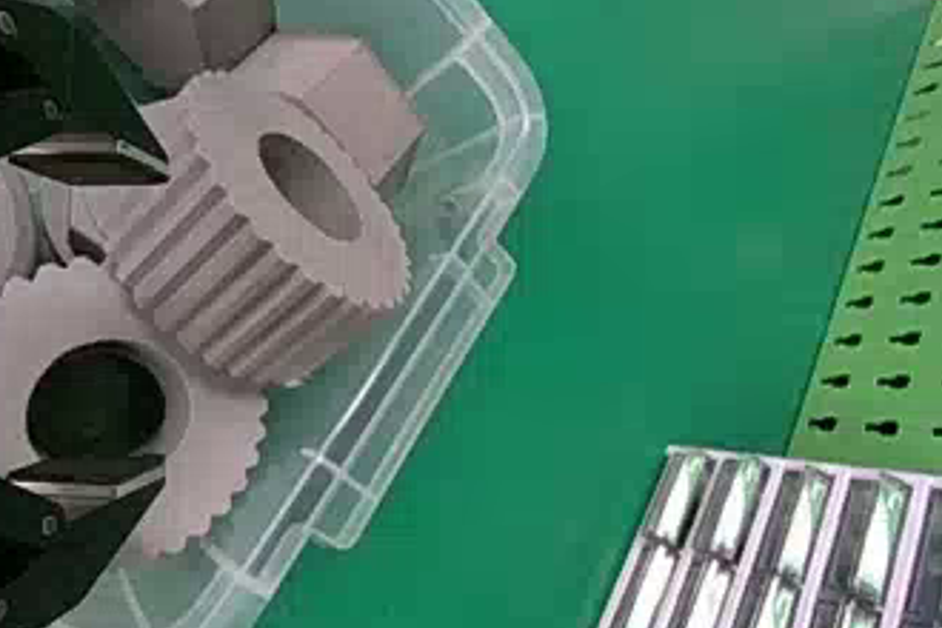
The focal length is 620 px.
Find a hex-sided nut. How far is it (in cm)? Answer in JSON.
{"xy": [323, 69], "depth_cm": 27.1}
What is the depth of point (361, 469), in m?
0.218
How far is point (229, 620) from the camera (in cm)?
18.9
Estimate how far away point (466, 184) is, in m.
0.278
